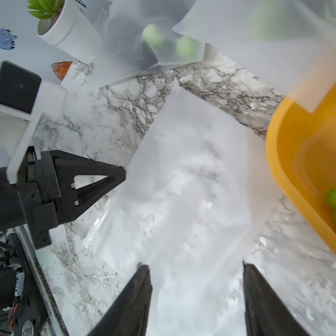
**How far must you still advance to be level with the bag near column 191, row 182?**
149 mm.

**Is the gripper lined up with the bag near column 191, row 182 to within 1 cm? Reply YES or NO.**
NO.

